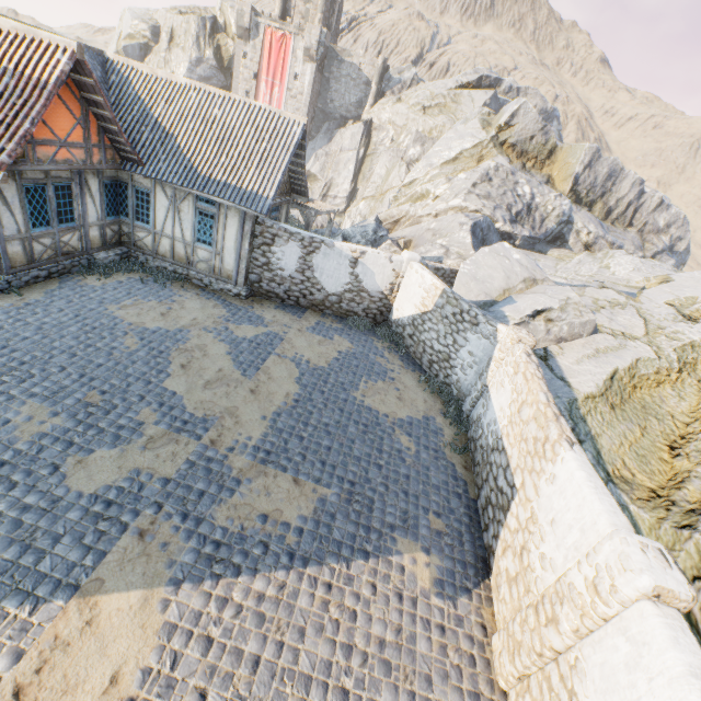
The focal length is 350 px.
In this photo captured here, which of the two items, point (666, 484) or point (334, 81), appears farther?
point (334, 81)

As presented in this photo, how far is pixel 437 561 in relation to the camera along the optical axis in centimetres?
681

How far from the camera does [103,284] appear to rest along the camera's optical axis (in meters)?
11.8

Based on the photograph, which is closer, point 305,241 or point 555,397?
point 555,397

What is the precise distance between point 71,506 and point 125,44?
57344 mm

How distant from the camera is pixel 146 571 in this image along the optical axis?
535cm

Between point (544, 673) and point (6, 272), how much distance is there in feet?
49.0

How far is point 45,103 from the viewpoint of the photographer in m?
8.31

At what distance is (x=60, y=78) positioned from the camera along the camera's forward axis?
840cm

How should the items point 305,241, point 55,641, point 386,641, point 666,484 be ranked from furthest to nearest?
point 305,241
point 666,484
point 386,641
point 55,641

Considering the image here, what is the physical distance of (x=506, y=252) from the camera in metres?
15.2

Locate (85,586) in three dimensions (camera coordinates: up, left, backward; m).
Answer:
(-3.36, 3.77, -4.99)

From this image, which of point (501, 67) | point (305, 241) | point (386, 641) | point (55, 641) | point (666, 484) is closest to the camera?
point (55, 641)

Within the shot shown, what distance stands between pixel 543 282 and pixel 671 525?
34.2 ft

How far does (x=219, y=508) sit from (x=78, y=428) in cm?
338

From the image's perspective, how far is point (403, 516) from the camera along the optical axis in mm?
7449

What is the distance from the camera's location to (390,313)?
48.7 feet

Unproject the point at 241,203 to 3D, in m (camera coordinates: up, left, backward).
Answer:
(4.93, 3.65, -11.73)

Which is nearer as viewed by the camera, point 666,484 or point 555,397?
point 666,484

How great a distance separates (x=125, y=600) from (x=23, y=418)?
4343 millimetres

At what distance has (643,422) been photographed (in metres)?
9.02

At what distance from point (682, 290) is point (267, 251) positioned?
54.4ft

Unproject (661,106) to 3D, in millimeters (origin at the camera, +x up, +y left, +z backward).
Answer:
(53539, -68217, -77000)
